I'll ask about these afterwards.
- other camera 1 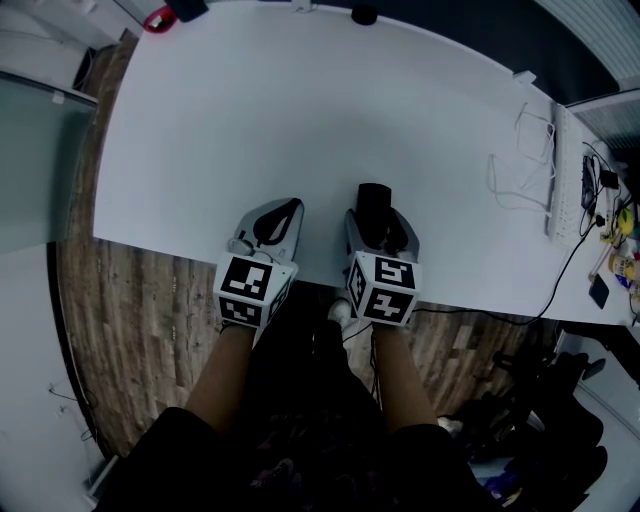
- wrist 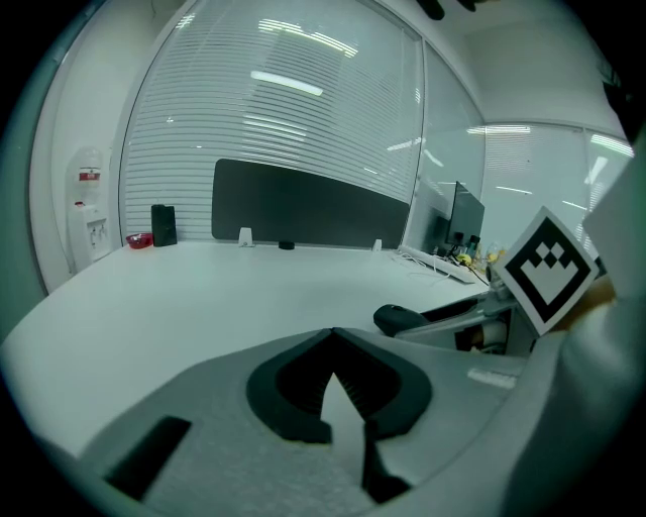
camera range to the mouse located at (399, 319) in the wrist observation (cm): 17
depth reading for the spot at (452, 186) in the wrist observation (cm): 87
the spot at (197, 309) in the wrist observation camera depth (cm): 17
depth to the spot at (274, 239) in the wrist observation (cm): 48
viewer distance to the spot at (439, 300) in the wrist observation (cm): 31
